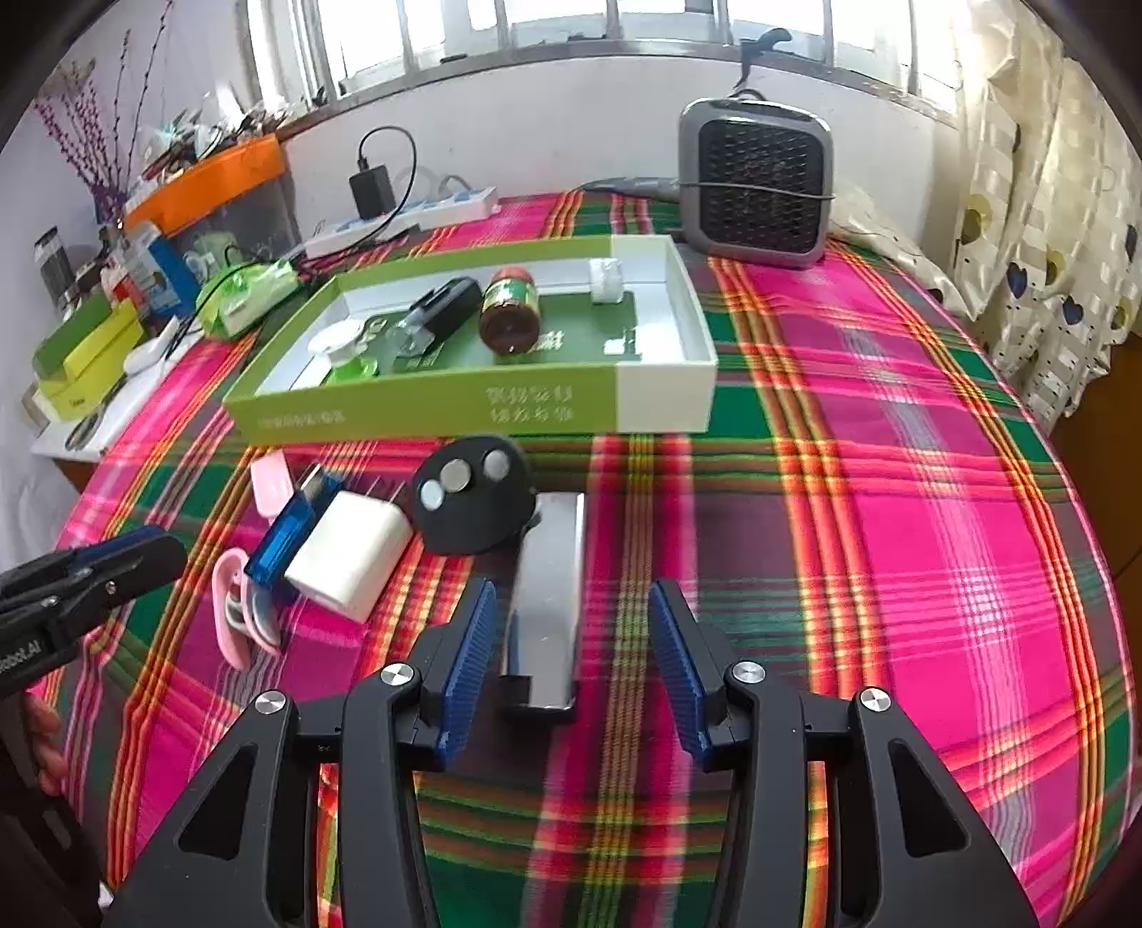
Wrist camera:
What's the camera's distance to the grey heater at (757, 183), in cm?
23.8
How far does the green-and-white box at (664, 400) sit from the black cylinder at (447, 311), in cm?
14.7
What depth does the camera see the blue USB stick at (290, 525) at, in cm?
13.8
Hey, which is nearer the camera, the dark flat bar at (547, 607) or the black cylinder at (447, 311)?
dark flat bar
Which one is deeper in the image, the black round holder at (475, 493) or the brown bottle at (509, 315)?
brown bottle
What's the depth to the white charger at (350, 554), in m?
0.131
